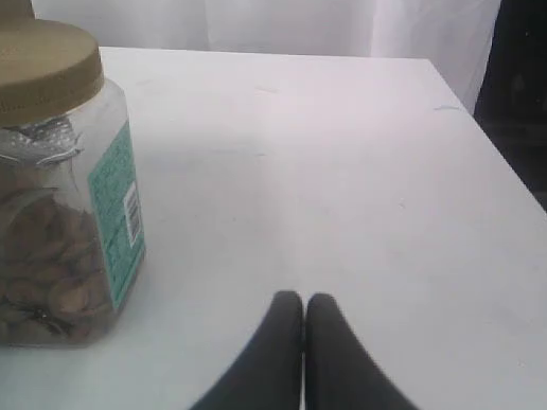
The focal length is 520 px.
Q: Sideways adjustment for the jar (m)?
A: 0.119 meters to the left, approximately.
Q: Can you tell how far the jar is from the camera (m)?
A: Looks like 0.243 meters.
